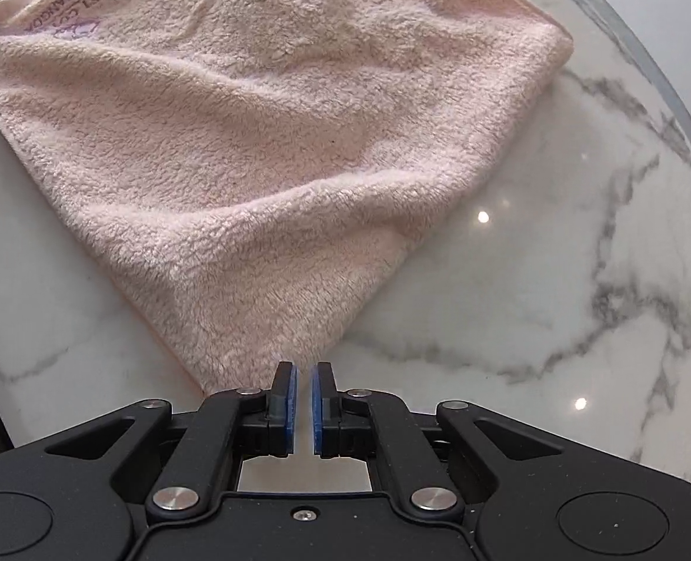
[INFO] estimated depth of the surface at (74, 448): 7 cm
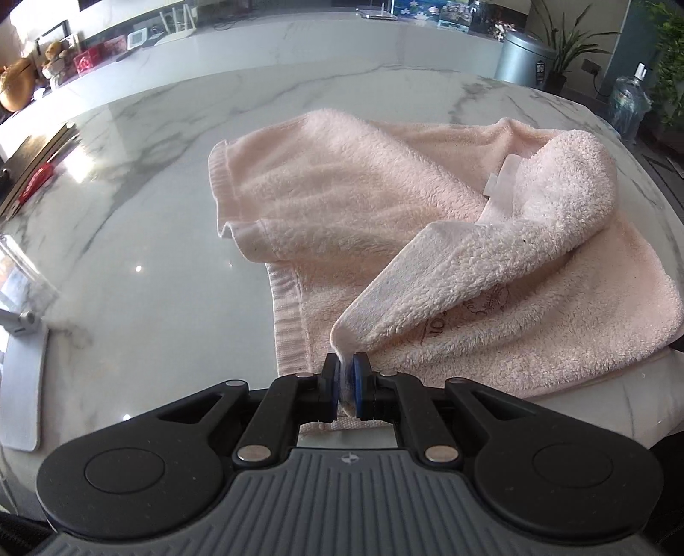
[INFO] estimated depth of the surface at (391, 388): 10 cm
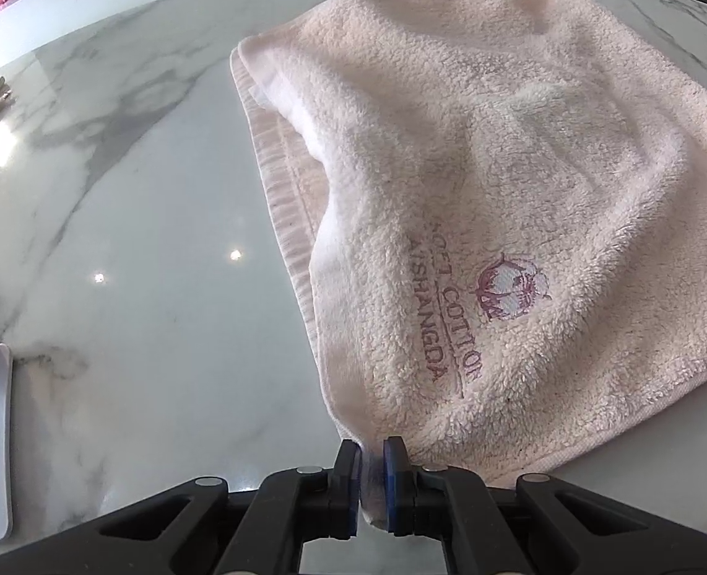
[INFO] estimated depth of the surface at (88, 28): 42 cm
